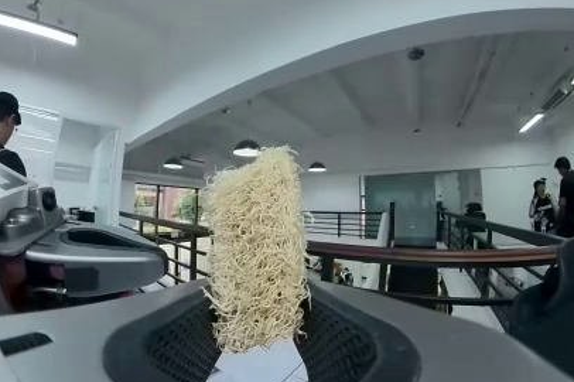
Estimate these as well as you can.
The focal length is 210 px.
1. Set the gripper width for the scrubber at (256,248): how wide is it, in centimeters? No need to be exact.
Around 4 cm.
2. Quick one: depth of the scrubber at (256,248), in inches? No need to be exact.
Around 3 in.
